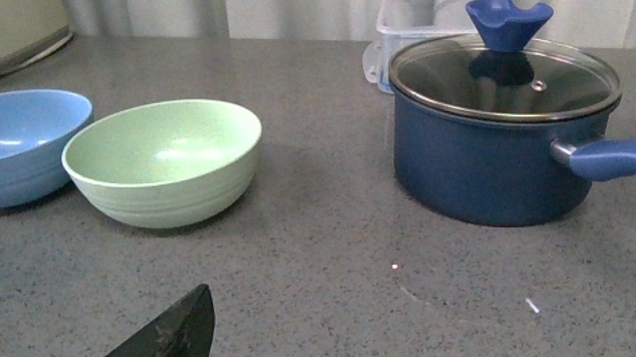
The blue handle seen at [505, 26] within 20 cm of the fingers' ends?
no

